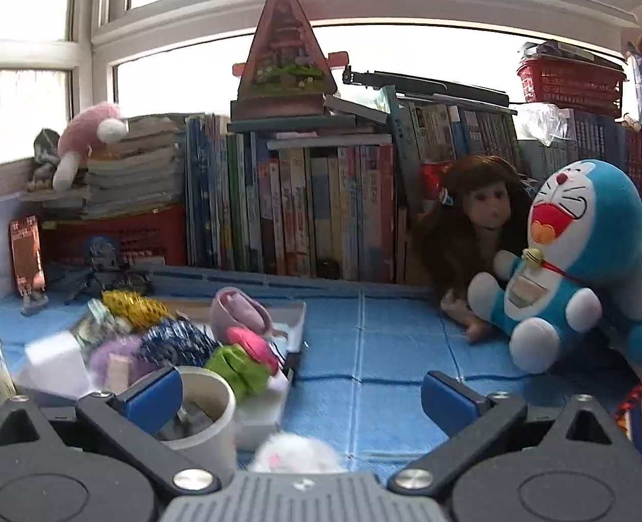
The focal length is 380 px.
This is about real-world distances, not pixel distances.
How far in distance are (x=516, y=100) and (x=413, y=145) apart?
294 millimetres

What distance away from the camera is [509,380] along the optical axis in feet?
1.144

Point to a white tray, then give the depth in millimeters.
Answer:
(295, 312), 477 millimeters

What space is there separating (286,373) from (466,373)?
0.615 ft

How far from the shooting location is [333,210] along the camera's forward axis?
0.640 m

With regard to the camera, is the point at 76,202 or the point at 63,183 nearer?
the point at 63,183

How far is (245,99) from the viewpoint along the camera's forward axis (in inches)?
23.93

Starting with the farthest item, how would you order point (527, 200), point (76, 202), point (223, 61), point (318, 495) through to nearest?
point (223, 61) → point (76, 202) → point (527, 200) → point (318, 495)

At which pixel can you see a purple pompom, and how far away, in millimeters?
(116, 355), 352 millimeters

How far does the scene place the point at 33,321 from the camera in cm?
47.9

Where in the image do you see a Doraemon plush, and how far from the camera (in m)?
(573, 256), 0.321 m

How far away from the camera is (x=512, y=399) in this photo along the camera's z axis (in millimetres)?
81

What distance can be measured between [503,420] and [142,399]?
3.74 inches

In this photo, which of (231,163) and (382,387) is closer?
(382,387)

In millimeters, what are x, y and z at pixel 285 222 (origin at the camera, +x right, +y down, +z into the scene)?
(-60, -66, 646)

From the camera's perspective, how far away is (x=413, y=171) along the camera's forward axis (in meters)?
0.590

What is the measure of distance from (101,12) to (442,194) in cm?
94.5

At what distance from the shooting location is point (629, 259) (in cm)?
28.9

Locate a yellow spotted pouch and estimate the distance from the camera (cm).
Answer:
(137,307), 41.1 cm

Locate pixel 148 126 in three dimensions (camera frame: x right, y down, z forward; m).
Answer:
(-0.304, -0.244, 0.597)

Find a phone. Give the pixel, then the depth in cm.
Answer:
[25,254], 59.4 cm

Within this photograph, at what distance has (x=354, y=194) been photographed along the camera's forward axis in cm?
62.1

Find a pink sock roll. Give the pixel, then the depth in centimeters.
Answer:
[236,312], 40.1 centimeters
